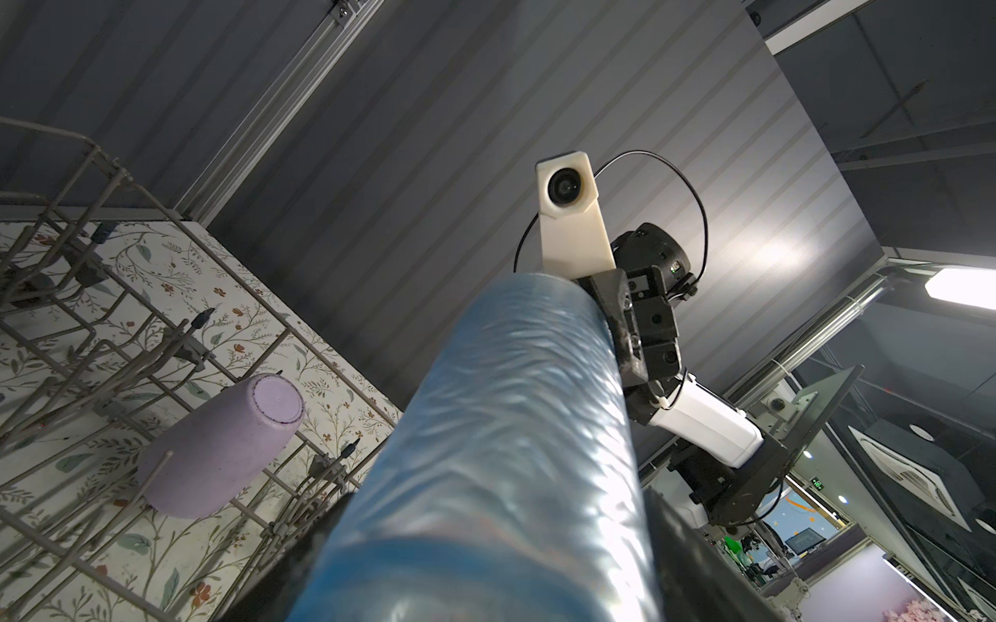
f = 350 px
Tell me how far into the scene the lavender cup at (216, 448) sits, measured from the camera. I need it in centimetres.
The lavender cup at (216, 448) sits 26.6 centimetres from the camera.

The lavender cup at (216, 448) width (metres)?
The width of the lavender cup at (216, 448) is 0.070 metres.

